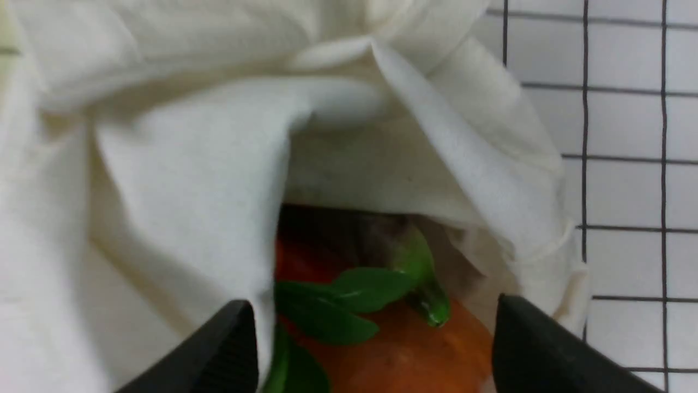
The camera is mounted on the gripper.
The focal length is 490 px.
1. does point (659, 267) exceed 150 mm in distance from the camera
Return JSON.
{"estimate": true}
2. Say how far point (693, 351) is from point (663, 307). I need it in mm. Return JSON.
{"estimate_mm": 247}
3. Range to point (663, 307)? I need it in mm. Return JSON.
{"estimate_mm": 304}
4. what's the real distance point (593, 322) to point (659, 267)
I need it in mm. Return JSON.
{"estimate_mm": 55}
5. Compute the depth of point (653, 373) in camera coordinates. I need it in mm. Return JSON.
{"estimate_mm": 106}
